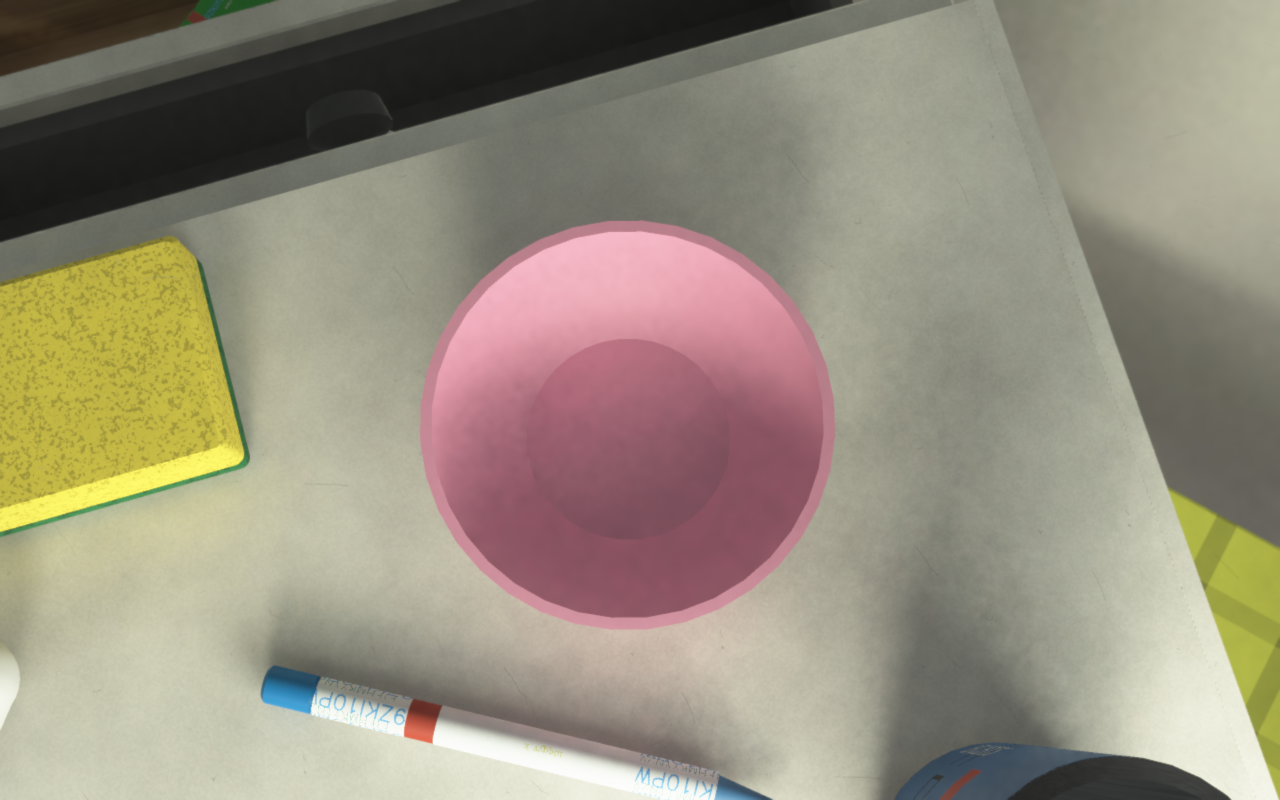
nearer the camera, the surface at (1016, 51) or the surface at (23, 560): the surface at (23, 560)
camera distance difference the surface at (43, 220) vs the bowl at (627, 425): 0.198 m
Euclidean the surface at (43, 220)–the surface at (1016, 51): 0.529 m
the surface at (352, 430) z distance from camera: 0.452 m
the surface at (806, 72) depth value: 0.471 m
